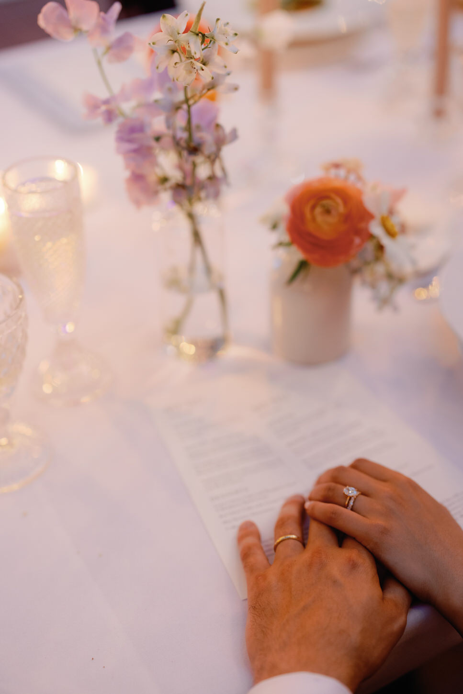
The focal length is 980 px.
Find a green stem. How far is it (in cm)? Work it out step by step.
Location: (209, 269)
Opposite edges: (189, 211), (228, 330)
Size in the image = sqrt((228 - 189)^2 + (330 - 211)^2) = 125 px
Real size ≈ 11.0 cm
Depth = focal length * real size / size in the image = 980 * 11.0 / 125 = 86.2 cm
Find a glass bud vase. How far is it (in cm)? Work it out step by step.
Location: (191, 280)
Opposite edges: (187, 209), (197, 360)
Size in the image = sqrt((197 - 187)^2 + (360 - 209)^2) = 151 px
Real size ≈ 13.7 cm
Depth = focal length * real size / size in the image = 980 * 13.7 / 151 = 88.9 cm
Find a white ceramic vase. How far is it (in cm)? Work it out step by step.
Location: (310, 312)
Opposite edges: (291, 252), (315, 363)
Size in the image = sqrt((315 - 291)^2 + (363 - 252)^2) = 114 px
Real size ≈ 10.0 cm
Depth = focal length * real size / size in the image = 980 * 10.0 / 114 = 86.0 cm
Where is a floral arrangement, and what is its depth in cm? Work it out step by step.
Location: (345, 228)
Opposite edges: (286, 195), (412, 266)
Size in the image = sqrt((412 - 286)^2 + (266 - 195)^2) = 145 px
Real size ≈ 11.7 cm
Depth = focal length * real size / size in the image = 980 * 11.7 / 145 = 79.1 cm
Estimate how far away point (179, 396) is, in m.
0.862
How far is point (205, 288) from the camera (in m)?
0.880
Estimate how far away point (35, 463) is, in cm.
79.7
